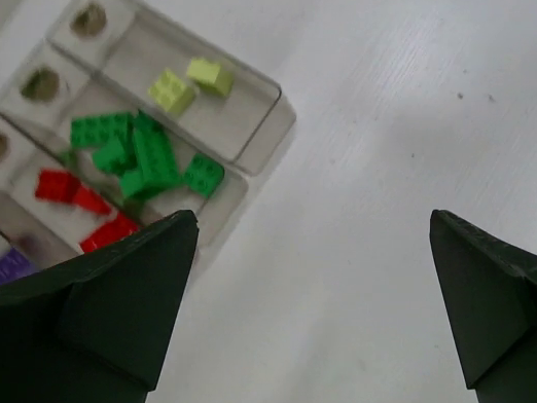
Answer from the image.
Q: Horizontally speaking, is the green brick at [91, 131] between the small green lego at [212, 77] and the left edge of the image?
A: Yes.
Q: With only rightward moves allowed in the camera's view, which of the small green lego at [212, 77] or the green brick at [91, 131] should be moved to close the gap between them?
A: The green brick.
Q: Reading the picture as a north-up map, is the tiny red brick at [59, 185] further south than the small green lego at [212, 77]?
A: Yes.
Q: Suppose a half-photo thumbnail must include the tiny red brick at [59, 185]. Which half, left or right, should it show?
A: Left.
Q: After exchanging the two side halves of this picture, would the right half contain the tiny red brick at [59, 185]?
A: Yes.
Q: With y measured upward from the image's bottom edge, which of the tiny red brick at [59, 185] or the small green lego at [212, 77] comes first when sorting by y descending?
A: The small green lego.
